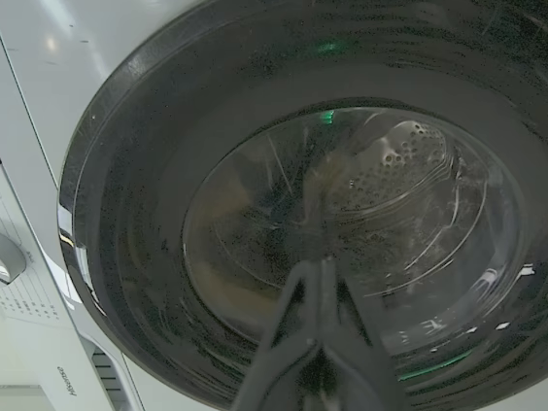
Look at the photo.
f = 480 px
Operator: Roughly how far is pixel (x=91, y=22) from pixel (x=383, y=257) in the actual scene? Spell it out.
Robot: Thirty-three centimetres
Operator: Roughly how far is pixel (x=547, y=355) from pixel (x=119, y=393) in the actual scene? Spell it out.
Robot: Forty-nine centimetres
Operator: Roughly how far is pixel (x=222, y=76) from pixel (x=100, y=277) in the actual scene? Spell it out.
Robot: Twenty-one centimetres
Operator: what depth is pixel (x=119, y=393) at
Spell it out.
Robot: Fifty-eight centimetres
